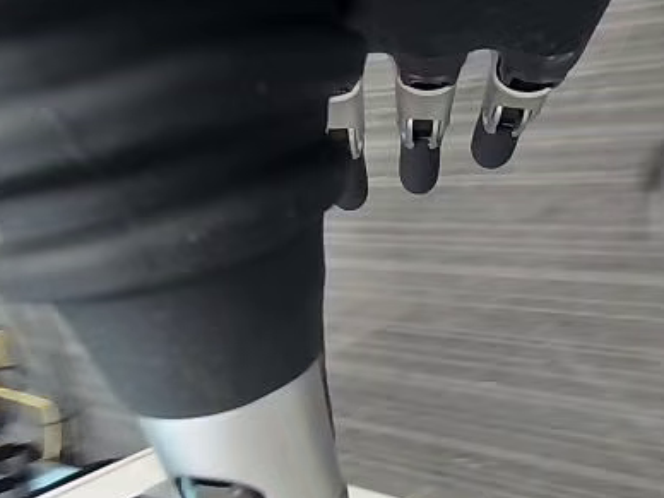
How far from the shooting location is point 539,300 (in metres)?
0.586

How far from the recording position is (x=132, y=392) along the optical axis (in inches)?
2.66

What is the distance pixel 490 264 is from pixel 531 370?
13.8 cm

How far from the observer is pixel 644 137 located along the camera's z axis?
51.2cm

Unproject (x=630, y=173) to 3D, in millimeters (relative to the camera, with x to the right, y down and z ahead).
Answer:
(305, -77, 520)

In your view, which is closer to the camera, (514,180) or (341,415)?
(514,180)

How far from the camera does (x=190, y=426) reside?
69 mm

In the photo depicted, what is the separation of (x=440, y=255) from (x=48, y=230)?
633 millimetres

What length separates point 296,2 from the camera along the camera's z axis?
2.14 inches

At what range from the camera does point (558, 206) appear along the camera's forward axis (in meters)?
0.567

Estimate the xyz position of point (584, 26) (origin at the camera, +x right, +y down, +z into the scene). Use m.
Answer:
(0.043, -0.038, 0.091)

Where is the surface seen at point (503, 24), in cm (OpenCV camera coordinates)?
(2.8, -3.6, 8.8)

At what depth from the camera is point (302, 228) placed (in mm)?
64

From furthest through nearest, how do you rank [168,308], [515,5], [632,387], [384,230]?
[384,230] > [632,387] > [515,5] > [168,308]

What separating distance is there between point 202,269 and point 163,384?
1.7cm

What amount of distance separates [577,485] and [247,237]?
2.147ft

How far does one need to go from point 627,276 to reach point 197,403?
0.566m

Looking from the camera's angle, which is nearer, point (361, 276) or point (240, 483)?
point (240, 483)

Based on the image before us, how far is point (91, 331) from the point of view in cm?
6.3

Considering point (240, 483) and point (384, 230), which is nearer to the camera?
point (240, 483)

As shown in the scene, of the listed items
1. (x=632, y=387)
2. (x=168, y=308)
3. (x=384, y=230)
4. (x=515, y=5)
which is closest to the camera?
(x=168, y=308)

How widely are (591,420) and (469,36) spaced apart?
58.6 cm

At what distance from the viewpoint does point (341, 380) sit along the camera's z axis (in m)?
0.784
